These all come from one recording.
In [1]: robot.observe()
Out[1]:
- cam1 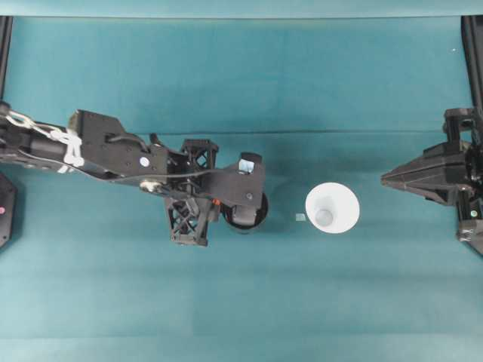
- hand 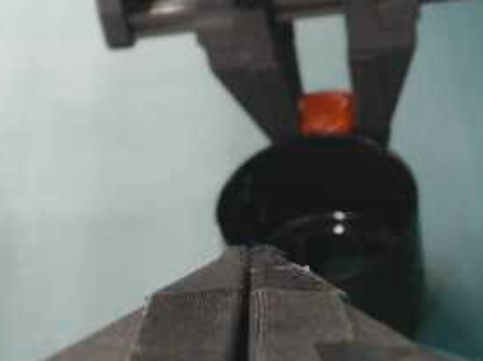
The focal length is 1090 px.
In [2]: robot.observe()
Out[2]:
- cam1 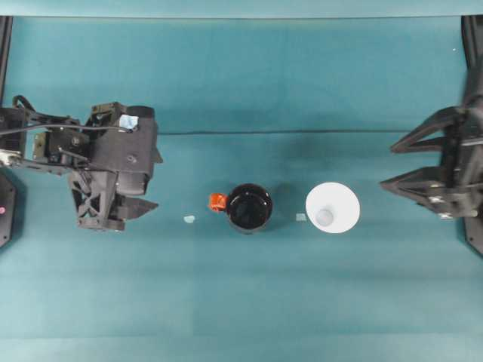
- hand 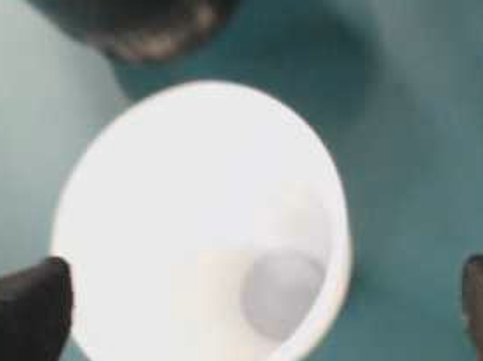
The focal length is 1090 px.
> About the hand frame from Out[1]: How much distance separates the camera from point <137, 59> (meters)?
The camera is 0.574 meters from point <137, 59>.
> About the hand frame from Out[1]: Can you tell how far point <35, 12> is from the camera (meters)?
Roughly 0.623 meters.
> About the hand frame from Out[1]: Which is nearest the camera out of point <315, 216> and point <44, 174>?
Pretty sure it's point <315, 216>.
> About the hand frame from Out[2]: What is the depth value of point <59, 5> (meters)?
Point <59, 5> sits about 0.335 meters away.
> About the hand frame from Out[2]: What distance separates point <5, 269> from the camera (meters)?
0.374 meters from the camera.
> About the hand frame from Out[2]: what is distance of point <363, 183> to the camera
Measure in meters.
It's roughly 0.337 meters from the lens.
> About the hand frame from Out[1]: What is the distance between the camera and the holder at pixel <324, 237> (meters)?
It's roughly 0.422 meters from the lens.
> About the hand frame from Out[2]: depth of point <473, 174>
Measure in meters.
0.326 meters, roughly.
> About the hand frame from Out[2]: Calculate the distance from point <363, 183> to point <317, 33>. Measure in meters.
0.056 meters or so.
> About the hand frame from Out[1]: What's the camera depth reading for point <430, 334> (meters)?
Looks like 0.411 meters.
